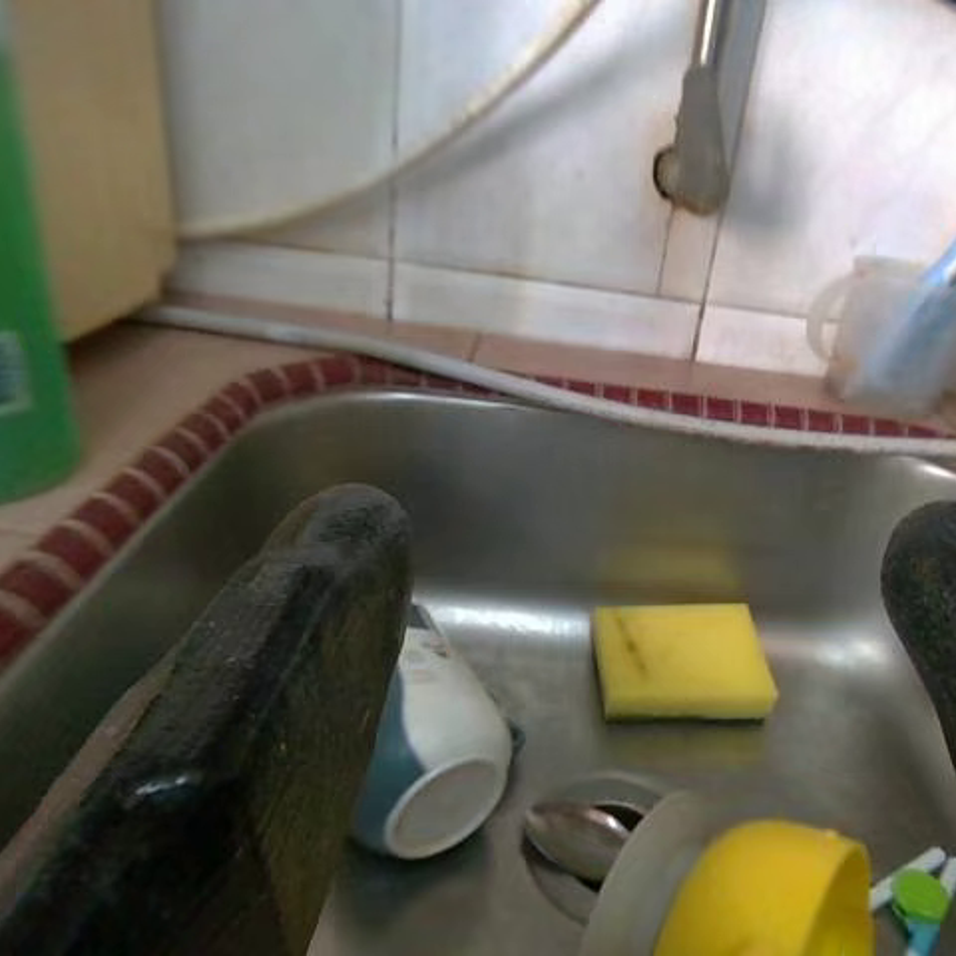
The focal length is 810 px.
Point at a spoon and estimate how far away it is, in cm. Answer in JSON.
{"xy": [584, 837], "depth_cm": 36.4}
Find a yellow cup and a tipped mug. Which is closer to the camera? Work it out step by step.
Yellow cup: pixel (757, 905), depth ≈ 23.8 cm
Tipped mug: pixel (433, 749), depth ≈ 31.7 cm
Depths: 23.8 < 31.7
Closer: yellow cup
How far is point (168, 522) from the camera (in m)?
0.288
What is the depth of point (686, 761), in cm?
42.0
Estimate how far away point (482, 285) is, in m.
0.478
